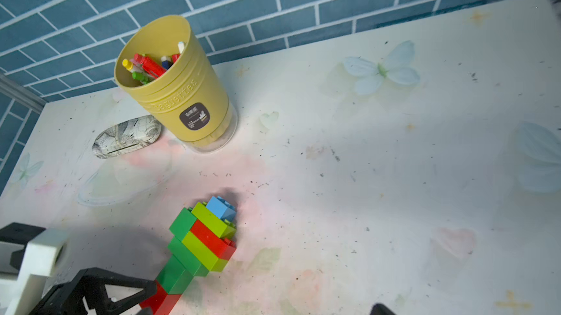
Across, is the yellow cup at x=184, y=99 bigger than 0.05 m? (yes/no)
yes
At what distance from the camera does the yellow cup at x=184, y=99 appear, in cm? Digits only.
29.4
